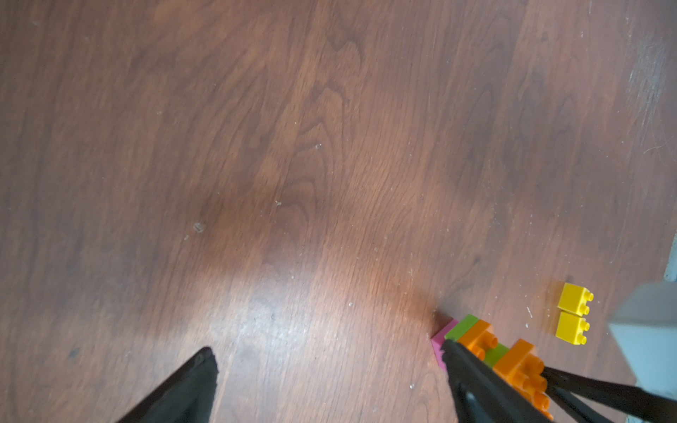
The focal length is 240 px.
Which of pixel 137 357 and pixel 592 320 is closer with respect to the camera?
pixel 137 357

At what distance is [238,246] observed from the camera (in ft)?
0.461

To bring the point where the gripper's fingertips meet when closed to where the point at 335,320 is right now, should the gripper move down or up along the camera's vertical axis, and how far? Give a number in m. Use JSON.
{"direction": "down", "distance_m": 0.018}

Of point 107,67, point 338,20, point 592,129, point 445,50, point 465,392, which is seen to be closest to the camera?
point 465,392

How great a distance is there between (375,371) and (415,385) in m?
0.049

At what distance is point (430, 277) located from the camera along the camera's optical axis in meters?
0.205

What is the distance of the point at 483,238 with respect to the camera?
8.94 inches

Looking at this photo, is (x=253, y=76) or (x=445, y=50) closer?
(x=253, y=76)

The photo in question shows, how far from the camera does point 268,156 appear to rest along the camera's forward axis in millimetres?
143

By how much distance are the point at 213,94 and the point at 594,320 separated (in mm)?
531

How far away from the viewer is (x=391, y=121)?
0.574 feet

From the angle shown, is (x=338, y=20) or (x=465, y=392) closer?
(x=465, y=392)

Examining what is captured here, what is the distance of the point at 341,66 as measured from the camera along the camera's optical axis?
0.156 metres

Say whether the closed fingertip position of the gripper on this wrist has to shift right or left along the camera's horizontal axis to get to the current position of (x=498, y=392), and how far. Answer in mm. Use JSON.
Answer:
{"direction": "right", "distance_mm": 46}

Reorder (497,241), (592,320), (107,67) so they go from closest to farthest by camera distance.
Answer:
1. (107,67)
2. (497,241)
3. (592,320)

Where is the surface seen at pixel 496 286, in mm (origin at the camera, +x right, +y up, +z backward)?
(167, -66, -242)

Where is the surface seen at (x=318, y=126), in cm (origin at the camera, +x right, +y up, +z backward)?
(-0.9, 5.6, -15.4)

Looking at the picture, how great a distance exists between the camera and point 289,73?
0.143 m

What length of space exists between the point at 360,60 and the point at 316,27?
34 mm

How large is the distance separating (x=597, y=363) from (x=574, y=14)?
0.449 m

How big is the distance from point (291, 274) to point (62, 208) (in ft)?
0.376

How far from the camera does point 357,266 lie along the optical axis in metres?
0.175

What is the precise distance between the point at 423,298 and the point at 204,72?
0.215 m

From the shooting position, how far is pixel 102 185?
0.113 metres

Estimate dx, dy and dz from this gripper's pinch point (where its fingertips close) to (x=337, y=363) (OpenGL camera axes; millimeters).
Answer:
(3, -51, -80)

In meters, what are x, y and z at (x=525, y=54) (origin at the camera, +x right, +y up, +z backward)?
(0.186, 0.149, -0.229)

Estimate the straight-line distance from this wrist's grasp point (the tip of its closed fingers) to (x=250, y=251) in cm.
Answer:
7.7
